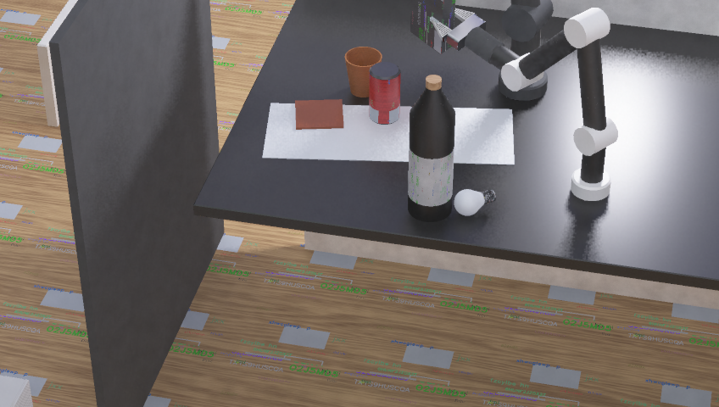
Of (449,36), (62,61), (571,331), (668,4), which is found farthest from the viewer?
(571,331)

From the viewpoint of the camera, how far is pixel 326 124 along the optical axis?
3647 millimetres

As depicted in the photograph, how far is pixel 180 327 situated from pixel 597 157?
4.607 ft

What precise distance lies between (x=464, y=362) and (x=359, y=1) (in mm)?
936

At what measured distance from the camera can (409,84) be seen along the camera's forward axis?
377.9 centimetres

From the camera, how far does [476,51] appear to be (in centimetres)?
355.9

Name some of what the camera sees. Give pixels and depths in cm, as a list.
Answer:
- cup [360, 69]: 368.0 cm
- bottle [431, 153]: 328.9 cm

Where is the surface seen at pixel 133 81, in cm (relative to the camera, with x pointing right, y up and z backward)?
(-49.2, 26.5, -372.7)

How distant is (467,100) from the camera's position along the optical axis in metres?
3.73

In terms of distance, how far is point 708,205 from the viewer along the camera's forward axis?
3.43 meters

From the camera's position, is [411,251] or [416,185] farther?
[411,251]

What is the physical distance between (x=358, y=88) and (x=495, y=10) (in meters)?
0.49

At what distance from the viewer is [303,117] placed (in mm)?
3667

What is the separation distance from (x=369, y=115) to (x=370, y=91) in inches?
2.69

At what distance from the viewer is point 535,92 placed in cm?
371.5

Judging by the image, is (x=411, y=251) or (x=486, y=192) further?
(x=411, y=251)

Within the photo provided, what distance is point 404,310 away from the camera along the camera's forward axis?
14.484ft

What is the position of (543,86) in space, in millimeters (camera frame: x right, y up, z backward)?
(399, 255, -3720)
